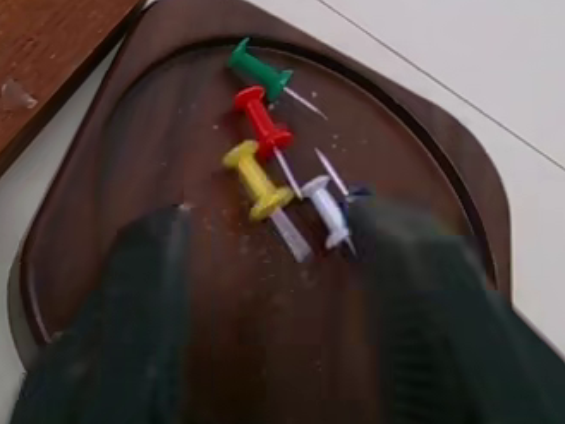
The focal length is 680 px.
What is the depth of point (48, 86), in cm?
11.6
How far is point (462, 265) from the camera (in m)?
0.08
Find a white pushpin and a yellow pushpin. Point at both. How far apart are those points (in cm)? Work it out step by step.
White pushpin: at (316, 187), depth ≈ 13.8 cm
Yellow pushpin: at (270, 196), depth ≈ 13.1 cm
Offset across the image ≈ 1.0 cm
Depth offset = 13.8 - 13.1 = 0.7 cm
Total distance = sqrt(offset across the image^2 + depth offset^2) = sqrt(1.0^2 + 0.7^2) = 1.2 cm
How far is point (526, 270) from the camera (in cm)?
17.2
